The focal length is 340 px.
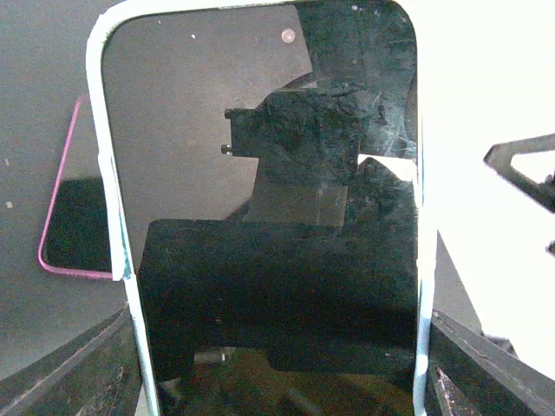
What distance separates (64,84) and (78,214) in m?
0.119

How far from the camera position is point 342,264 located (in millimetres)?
79

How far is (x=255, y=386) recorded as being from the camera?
0.086 m

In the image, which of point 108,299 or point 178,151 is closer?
point 178,151

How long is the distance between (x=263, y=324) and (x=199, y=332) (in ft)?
0.053

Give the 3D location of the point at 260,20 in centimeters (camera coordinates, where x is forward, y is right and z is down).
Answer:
(7.1, -0.4, -4.0)

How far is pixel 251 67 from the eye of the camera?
0.239 feet

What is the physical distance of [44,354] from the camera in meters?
0.203

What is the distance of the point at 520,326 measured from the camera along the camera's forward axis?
56.0cm

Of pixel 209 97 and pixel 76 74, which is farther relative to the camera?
pixel 76 74

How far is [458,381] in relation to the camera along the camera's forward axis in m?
0.072

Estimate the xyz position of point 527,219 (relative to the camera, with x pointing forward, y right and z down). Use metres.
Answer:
(0.540, 0.400, 0.015)

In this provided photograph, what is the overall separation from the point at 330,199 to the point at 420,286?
29 millimetres

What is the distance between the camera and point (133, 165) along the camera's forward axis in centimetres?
7.8

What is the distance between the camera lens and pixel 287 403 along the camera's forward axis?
86 mm

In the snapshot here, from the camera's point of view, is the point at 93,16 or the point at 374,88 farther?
the point at 93,16

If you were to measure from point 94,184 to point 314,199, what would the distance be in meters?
0.235
